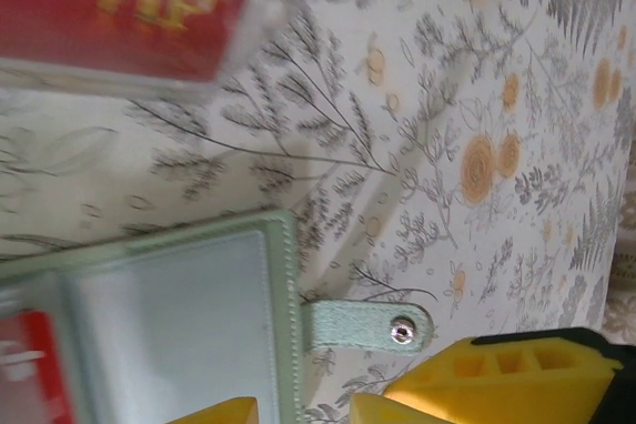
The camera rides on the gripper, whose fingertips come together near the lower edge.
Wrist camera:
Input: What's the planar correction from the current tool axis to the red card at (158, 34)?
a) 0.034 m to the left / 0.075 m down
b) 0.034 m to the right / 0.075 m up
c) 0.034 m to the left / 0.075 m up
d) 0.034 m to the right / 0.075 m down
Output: c)
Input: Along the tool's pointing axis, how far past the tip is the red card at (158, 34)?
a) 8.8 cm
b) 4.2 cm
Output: b)
